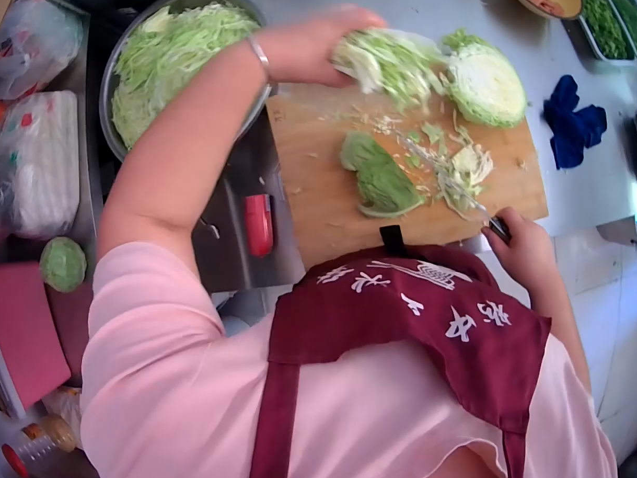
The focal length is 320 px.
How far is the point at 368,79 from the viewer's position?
0.26m

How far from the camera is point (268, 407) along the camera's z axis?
0.555 ft

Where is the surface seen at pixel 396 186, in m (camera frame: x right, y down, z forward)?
(0.115, -0.076, 0.461)

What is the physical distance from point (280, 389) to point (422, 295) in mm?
139

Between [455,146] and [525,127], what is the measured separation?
6.44 inches

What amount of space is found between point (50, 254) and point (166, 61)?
1.353ft

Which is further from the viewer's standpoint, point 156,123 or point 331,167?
point 331,167

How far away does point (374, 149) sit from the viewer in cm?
45.8

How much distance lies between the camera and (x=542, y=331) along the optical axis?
225mm

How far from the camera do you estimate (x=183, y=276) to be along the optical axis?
0.23m

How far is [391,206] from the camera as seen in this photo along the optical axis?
0.49m

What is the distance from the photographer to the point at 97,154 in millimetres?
541

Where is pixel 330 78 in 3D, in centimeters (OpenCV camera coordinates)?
(1.4, -15.6, 28.7)

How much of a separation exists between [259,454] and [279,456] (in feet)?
0.04

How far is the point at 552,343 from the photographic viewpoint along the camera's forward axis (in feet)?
0.73

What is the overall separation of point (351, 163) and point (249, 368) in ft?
1.21

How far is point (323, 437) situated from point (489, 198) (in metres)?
0.50

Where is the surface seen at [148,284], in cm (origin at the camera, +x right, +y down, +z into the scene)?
(-12.0, 3.4, 20.5)

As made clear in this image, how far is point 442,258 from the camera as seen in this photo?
429 millimetres
